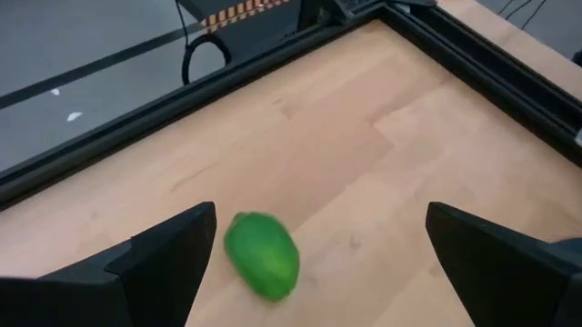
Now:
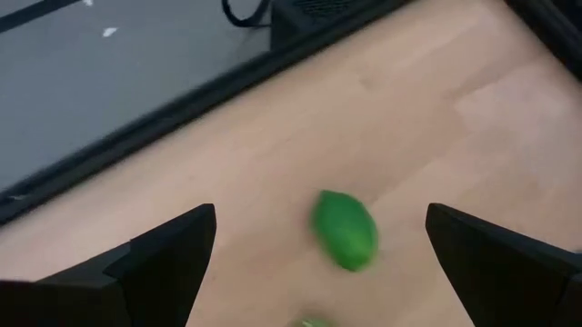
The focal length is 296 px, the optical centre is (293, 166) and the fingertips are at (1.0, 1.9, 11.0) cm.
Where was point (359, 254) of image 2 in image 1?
[277, 278]
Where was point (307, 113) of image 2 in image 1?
[230, 140]
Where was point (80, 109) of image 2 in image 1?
out of view
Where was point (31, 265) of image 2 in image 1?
out of view
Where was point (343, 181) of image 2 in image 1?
[266, 203]
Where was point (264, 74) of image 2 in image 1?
[189, 104]
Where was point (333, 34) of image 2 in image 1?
[252, 71]
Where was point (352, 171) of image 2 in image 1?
[275, 194]
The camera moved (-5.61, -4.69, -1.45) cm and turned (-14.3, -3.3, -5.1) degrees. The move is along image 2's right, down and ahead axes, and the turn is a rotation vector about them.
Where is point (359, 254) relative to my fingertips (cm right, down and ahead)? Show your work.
Same point in image 1: (277, 278)
Lens distortion: small
Without the rotation = (277, 278) rotated by (14.3, 3.3, 5.1) degrees = (288, 198)
Disparity in x = 288 - 359 = -71 px
Pixels from centre = 288 - 293 = -5 px
Depth = (focal length · move right - pixels from centre · move ahead) / disparity = (296 · (-5.61) - (-5) · (-1.45)) / (-71) = (-1660.56 - 7.25) / (-71) = -1667.81 / (-71) = 23.5 cm
Right of the camera = (x - centre x) · depth / focal length = (359 - 293) · 23.5 / 296 = 5.2 cm
Down from the camera = (y - centre y) · depth / focal length = (254 - 166) · 23.5 / 296 = 7.0 cm
From the fingertips = (right, down, depth) - fingertips = (5.2, 7.0, 23.5) - (1.0, 1.9, 11.0) = (4.2, 5.1, 12.5) cm
Between the fingers? no
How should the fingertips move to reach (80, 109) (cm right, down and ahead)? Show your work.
Same point in image 1: out of view, so can't triangulate
Estimated depth ≈ 26.2 cm
Right of the camera ≈ -19.1 cm
Down from the camera ≈ -5.1 cm
From the fingertips = (right, down, depth) - fingertips = (-19.1, -5.1, 26.2) - (1.0, 1.9, 11.0) = (-20.1, -7.0, 15.2) cm
Between the fingers? no
